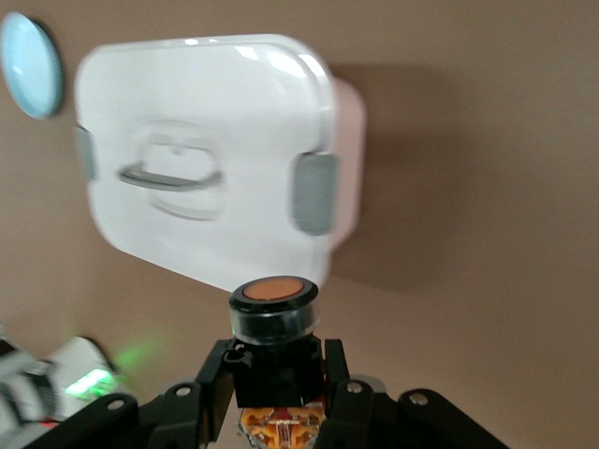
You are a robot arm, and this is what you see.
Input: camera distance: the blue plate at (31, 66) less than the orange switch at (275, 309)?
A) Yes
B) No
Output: B
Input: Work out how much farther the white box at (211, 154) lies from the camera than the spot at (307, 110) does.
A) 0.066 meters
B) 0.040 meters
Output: A
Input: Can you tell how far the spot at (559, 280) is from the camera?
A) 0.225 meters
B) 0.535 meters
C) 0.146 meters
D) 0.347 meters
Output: D
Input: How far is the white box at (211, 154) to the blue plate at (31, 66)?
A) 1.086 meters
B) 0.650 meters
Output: B
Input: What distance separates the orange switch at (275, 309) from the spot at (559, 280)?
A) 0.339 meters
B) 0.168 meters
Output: A
